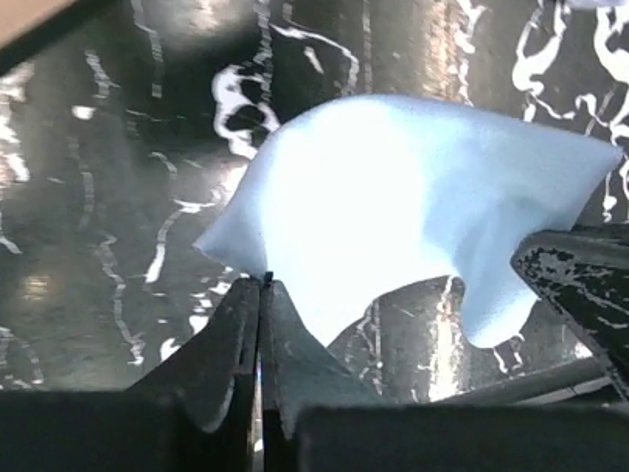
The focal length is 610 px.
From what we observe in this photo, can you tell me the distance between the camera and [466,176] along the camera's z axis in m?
0.16

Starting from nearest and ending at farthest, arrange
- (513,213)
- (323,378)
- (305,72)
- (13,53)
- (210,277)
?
1. (323,378)
2. (513,213)
3. (13,53)
4. (305,72)
5. (210,277)

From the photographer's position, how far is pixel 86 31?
8.14 inches

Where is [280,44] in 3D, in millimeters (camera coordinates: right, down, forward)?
(-13, -74, 230)

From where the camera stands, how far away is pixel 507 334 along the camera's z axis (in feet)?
0.57

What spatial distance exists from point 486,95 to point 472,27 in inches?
1.23

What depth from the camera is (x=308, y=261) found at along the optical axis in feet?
0.55

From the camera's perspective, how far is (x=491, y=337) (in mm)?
173

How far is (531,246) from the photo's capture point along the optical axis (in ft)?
0.49

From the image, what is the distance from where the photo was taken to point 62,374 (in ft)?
0.88

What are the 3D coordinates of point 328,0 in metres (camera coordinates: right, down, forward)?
(0.005, -0.090, 0.228)

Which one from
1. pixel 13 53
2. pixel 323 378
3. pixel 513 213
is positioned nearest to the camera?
pixel 323 378

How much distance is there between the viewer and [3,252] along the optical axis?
0.23 meters

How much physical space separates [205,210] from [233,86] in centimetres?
5.4

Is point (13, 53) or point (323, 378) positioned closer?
point (323, 378)

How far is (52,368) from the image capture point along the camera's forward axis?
26.6cm

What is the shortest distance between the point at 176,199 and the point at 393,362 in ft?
0.49

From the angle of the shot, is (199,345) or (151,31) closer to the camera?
(199,345)

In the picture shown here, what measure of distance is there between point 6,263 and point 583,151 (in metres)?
0.21

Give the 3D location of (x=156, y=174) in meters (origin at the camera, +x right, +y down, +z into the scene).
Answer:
(-0.064, -0.025, 0.239)

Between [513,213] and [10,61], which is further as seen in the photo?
[10,61]

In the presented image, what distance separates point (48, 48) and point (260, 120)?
3.28 inches

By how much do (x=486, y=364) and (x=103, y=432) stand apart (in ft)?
1.11
